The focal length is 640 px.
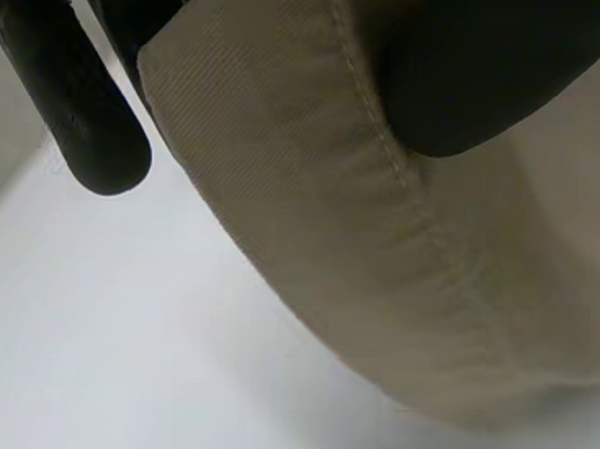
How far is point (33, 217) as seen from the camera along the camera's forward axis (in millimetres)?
621

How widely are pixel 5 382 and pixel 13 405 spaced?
0.031 m

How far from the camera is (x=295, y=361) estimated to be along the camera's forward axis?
1.047 feet

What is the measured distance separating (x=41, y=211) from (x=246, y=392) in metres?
0.383

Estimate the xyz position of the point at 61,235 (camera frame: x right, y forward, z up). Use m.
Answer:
(-0.210, 0.558, -0.010)

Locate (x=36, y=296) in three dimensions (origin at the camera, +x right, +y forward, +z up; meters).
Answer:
(-0.216, 0.523, -0.059)

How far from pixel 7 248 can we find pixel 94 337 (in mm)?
239

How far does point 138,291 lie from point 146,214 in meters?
0.076

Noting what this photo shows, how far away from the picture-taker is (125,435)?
36.3 cm

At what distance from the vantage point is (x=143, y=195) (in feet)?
1.680

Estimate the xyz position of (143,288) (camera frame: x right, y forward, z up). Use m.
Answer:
(-0.106, 0.434, -0.043)

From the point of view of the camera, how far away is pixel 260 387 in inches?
12.72

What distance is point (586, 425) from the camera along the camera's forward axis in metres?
0.226

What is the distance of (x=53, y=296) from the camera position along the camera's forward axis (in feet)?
1.658

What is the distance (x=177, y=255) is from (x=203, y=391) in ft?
0.379

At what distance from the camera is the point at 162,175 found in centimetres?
50.8

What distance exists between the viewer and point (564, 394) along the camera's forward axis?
23.6cm
